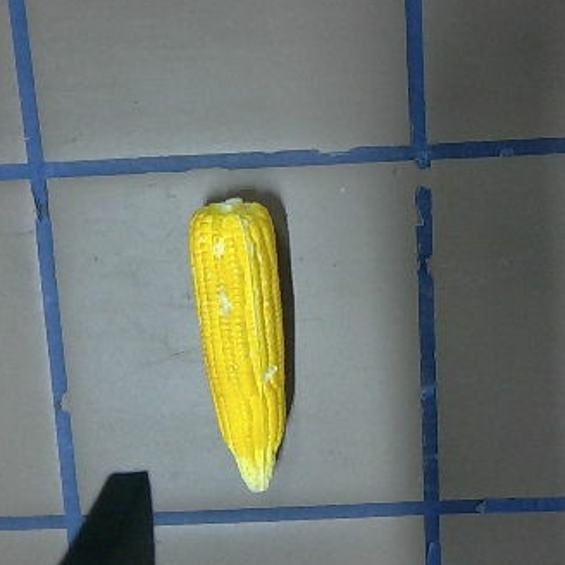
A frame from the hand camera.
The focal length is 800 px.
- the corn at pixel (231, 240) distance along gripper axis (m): 0.297
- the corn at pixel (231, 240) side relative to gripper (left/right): left
